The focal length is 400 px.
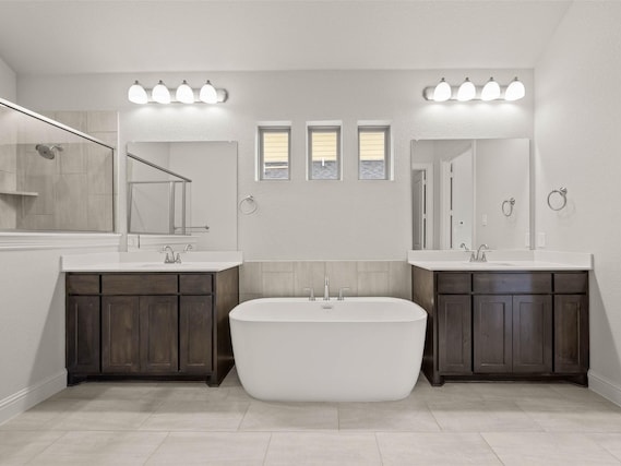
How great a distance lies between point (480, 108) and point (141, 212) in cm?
294

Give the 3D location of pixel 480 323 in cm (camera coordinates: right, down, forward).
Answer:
(113, 60, 261)

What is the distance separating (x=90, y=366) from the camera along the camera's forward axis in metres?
2.70

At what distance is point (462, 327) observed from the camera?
103 inches

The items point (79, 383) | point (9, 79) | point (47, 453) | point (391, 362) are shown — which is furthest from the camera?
point (9, 79)

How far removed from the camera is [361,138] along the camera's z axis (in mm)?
3365

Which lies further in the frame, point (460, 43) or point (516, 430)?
point (460, 43)

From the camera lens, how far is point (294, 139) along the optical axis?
3295mm

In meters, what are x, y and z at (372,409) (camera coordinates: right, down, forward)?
(0.36, 1.03, 2.30)

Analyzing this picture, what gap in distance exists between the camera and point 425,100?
3249 millimetres

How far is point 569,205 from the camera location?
2.78 m

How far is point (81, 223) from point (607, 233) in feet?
12.0

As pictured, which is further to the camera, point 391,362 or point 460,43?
point 460,43

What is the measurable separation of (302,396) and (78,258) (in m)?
1.84

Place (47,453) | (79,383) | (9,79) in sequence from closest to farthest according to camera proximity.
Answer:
1. (47,453)
2. (79,383)
3. (9,79)

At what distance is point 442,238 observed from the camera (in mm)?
3219

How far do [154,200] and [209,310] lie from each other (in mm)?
1214

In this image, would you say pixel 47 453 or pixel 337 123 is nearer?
pixel 47 453

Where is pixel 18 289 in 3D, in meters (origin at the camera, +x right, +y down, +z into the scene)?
(-1.69, 0.33, 2.35)

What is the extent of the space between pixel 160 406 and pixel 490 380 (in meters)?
2.15

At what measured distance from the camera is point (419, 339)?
7.85 feet

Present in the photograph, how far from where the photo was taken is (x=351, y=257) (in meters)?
3.27

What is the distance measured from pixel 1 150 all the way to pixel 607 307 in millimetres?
4031
